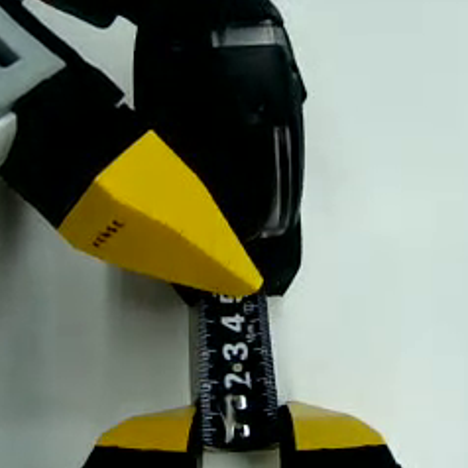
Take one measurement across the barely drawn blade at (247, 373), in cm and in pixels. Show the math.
Physical span ≈ 2.2 cm
Endpoints: (199, 373), (274, 373)
Span in the image = 274 - 199 = 75 px
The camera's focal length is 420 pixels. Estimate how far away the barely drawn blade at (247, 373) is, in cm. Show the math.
Depth = focal length · physical span / span in the image = 420 · 2.2 / 75 = 12.3 cm
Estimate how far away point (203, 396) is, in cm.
11.5
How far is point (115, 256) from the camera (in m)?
0.093
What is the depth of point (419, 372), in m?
0.129
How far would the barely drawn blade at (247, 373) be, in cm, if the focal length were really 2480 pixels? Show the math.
Depth = focal length · physical span / span in the image = 2480 · 2.2 / 75 = 72.7 cm
